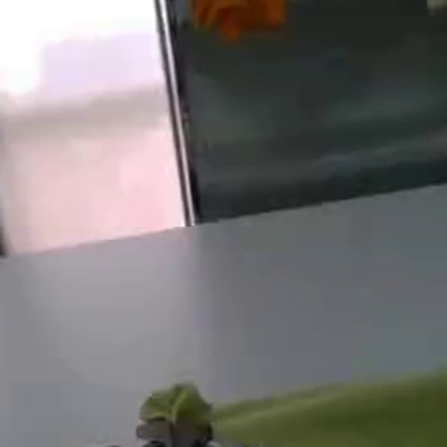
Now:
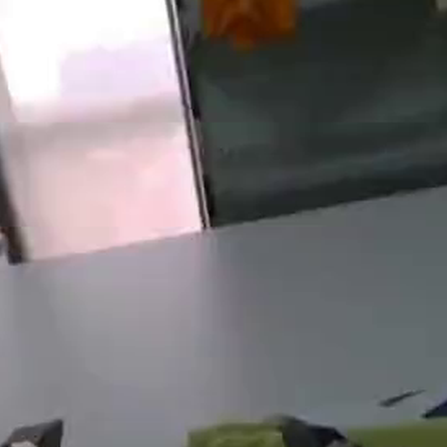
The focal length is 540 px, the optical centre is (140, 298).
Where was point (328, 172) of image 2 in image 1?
[316, 168]
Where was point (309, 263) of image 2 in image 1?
[305, 260]
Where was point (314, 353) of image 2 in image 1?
[317, 357]
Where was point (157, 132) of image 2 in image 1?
[142, 124]
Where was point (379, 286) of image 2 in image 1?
[381, 286]
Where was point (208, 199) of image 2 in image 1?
[193, 193]
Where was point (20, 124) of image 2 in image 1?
[0, 113]
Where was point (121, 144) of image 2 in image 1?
[104, 135]
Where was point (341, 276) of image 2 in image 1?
[341, 275]
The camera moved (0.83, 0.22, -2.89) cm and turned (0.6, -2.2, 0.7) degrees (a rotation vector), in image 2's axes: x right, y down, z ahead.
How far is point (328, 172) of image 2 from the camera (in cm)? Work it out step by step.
Match in image 1: (316, 168)
Lens distortion: small
Without the rotation = (316, 168) rotated by (-0.6, 2.2, -0.7) degrees = (337, 170)
Disparity in x = 337 - 328 = 9 px, too small to triangulate
Estimated depth ≈ 115.9 cm
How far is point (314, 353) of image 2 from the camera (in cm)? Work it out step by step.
Match in image 1: (317, 357)
Lens distortion: small
Without the rotation = (317, 357) rotated by (-0.6, 2.2, -0.7) degrees = (341, 361)
Disparity in x = 341 - 314 = 27 px
Pixels from centre = 341 - 140 = 201 px
Depth = (focal length × move right - pixels from centre × move ahead) / disparity = (540 × 0.83 - 201 × (-2.89)) / 27 = (448.2 - (-580.89)) / 27 = 1029.09 / 27 = 38.1 cm
